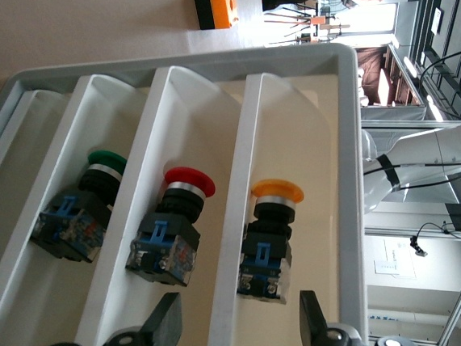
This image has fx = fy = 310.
Tell me the horizontal and vertical moves to align the end effector with the red button.

4.0 cm left / 3.6 cm up

In gripper-forward terms, how far away is the red button from the tips?

3.7 cm

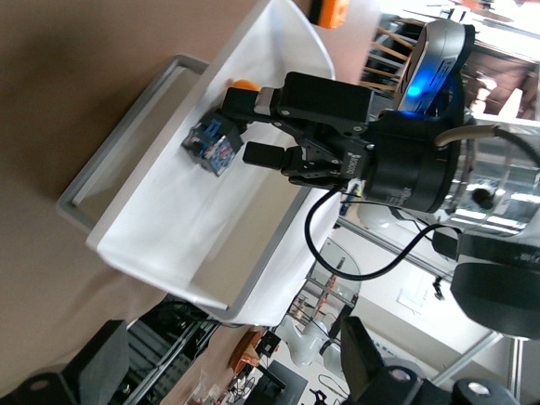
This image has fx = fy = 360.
Tell me the horizontal and vertical moves to align the end effector with the drawer at 145,232.

9.4 cm left / 0.9 cm up

In gripper-forward terms, how far away is the drawer at 145,232 from the tips?

16.5 cm

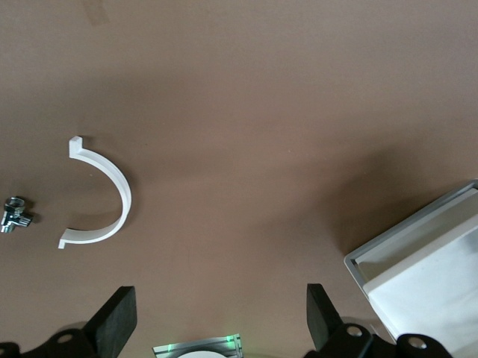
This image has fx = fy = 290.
In gripper-forward terms, how far away is the small metal fitting from the tips?

27.2 cm

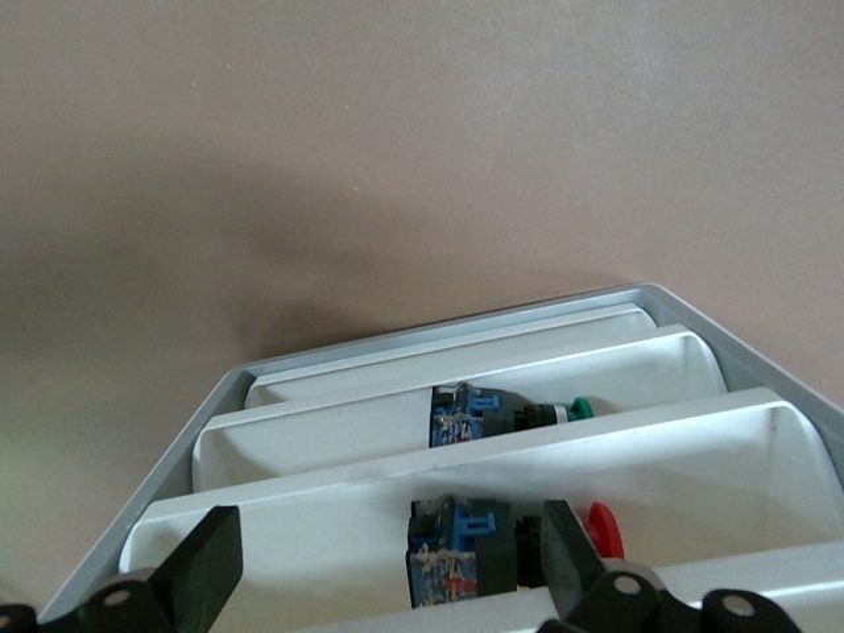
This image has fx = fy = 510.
In gripper-forward terms, how far away is the red-capped button at 508,543 from the tips?

1.0 cm

